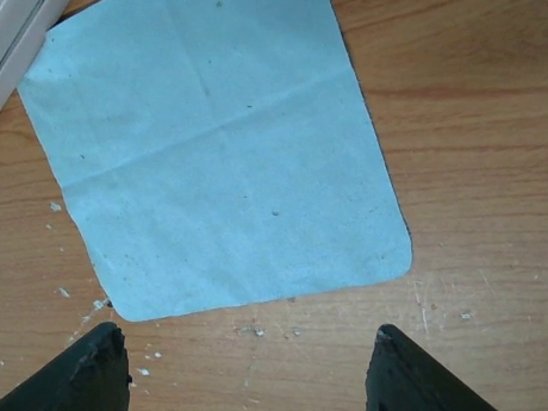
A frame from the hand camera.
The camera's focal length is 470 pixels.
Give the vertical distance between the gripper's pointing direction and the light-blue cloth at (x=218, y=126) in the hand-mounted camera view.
Move 9 mm up.
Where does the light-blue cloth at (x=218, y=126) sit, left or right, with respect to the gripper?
Left, no doubt.
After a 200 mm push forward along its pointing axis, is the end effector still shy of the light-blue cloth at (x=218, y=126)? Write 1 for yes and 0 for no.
0
